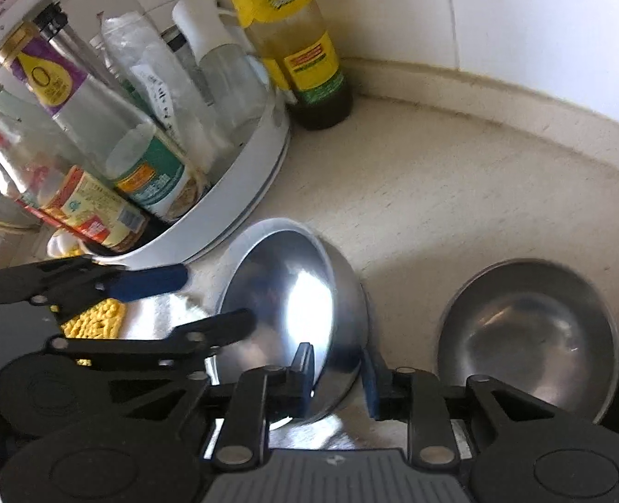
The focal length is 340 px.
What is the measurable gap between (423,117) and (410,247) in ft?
0.49

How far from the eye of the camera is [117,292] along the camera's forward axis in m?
0.18

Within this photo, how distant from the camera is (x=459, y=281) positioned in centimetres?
24.0

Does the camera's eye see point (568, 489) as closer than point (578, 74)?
Yes

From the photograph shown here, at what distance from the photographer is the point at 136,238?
0.31m

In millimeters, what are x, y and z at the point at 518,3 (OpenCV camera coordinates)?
(154, -197, 174)

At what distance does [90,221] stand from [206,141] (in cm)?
13.3

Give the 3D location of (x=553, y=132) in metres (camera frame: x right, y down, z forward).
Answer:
(0.226, -0.117, 0.248)

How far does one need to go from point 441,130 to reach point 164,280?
0.924ft

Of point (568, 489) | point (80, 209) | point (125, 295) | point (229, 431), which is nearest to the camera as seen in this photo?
point (568, 489)

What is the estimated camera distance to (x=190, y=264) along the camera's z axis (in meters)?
0.34

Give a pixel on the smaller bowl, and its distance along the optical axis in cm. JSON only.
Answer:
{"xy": [529, 335], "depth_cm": 17.5}

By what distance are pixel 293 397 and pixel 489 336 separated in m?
0.15

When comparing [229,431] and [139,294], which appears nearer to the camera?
[229,431]

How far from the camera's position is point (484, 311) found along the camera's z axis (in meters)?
0.19

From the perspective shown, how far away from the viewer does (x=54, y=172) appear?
0.730ft

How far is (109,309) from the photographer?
13.17 inches

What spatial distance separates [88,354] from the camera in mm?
114
